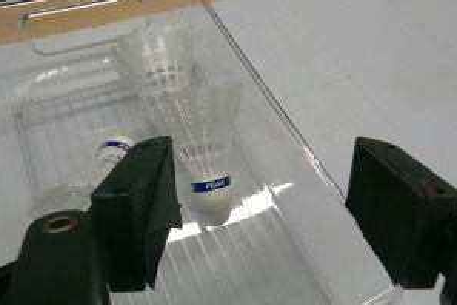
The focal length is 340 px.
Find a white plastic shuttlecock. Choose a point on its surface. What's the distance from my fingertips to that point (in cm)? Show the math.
Where the fingertips would meet: at (261, 169), depth ≈ 10.8 cm
White plastic shuttlecock: at (151, 51), depth ≈ 23.2 cm
Ahead = object depth − fingertip depth = 23.2 − 10.8 = 12.4 cm
Right of the fingertips ≈ -7.1 cm
Down from the fingertips ≈ -8.8 cm
Straight-line distance = √(ahead² + right² + down²) = √(12.4² + (-7.1)² + (-8.8)²) = 16.8 cm
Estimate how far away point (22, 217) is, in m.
0.220
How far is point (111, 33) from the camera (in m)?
0.320
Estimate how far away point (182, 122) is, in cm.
19.1
